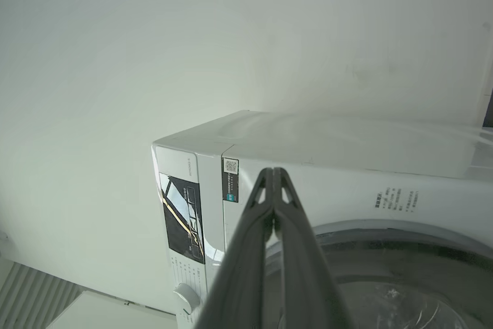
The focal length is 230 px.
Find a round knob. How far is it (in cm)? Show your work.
Position in the image: (187, 298)
Opposite edges: (175, 289), (194, 308)
Apparent span = sqrt((194 - 175)^2 + (308 - 289)^2) = 27 px
True span: about 5.2 cm
Distance = focal length * true span / apparent span = 230 * 5.2 / 27 = 44.3 cm
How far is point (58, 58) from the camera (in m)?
1.063
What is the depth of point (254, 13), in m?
0.802
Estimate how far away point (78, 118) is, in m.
1.152
